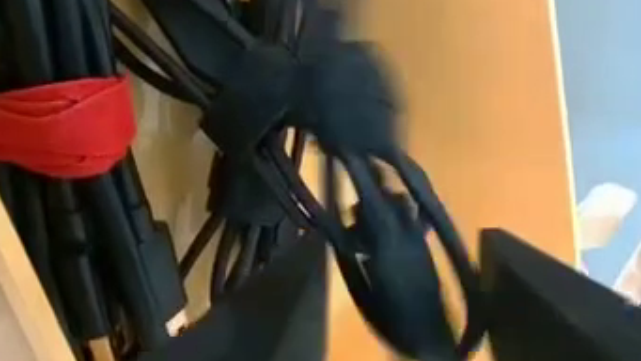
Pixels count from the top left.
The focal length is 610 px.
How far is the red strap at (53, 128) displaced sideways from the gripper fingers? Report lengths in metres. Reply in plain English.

Laterally, the red strap at (53, 128) lies away from the gripper tips by 0.066m left.

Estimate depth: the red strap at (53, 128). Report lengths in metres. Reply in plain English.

The image puts the red strap at (53, 128) at a depth of 0.112m.

